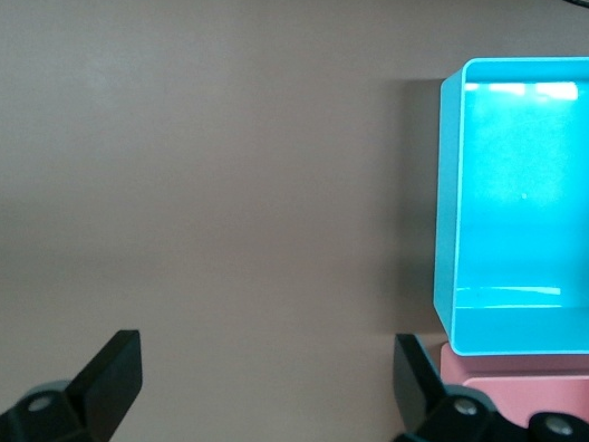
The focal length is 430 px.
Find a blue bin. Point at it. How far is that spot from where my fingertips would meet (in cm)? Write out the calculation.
Where the fingertips would meet: at (270, 343), depth ≈ 16.4 cm
Blue bin: at (546, 231), depth ≈ 55.5 cm
Forward = object depth - fingertip depth = 55.5 - 16.4 = 39.1 cm
Right of the fingertips ≈ 33.0 cm
Down from the fingertips ≈ -0.1 cm
Total distance = sqrt(forward^2 + right^2 + down^2) = sqrt(39.1^2 + 33.0^2 + (-0.1)^2) = 51.2 cm
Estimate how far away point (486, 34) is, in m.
0.52
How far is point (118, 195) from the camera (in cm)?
55.1
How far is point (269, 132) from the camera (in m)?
0.54
